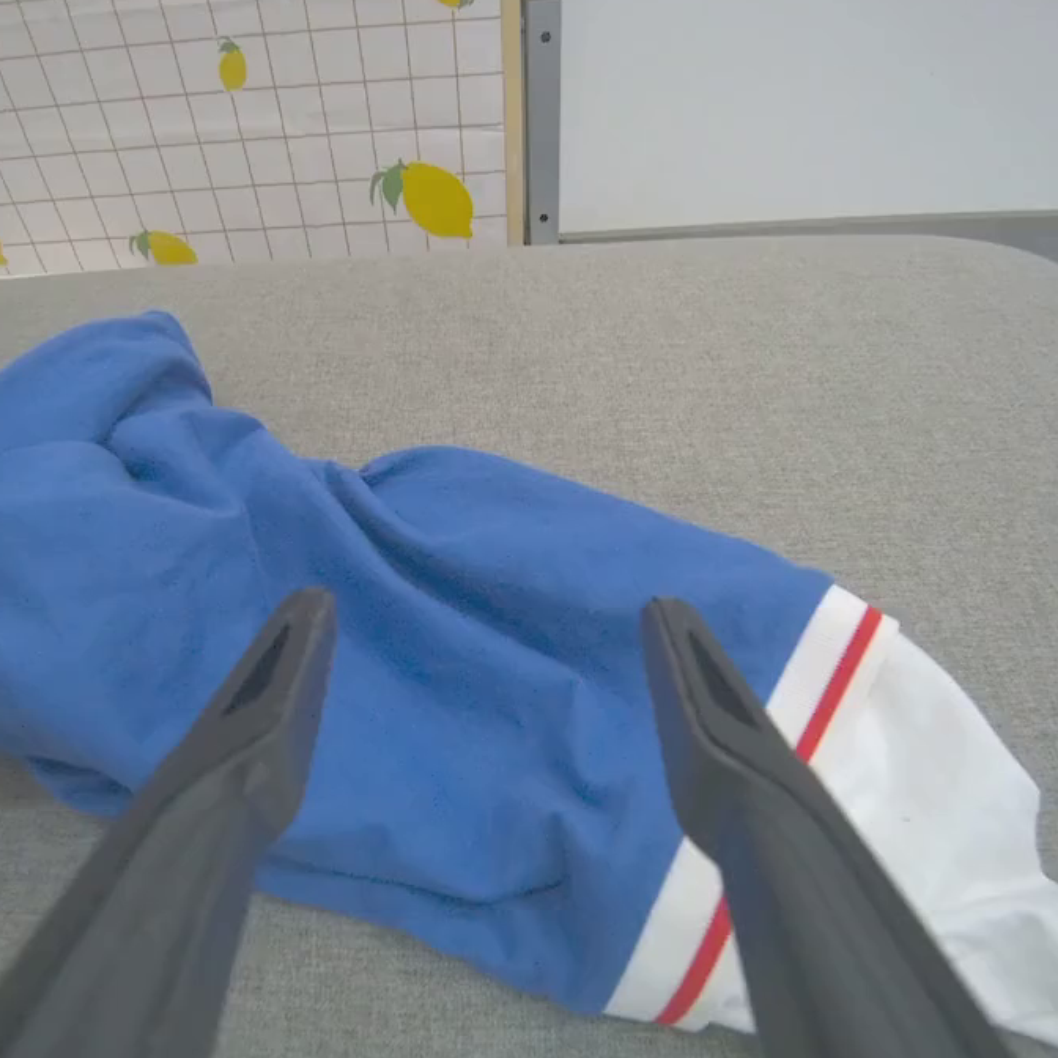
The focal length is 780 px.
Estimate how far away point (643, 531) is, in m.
0.223
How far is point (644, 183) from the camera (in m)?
0.967
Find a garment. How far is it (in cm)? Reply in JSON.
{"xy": [156, 592], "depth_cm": 18.9}
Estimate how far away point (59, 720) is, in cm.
16.9
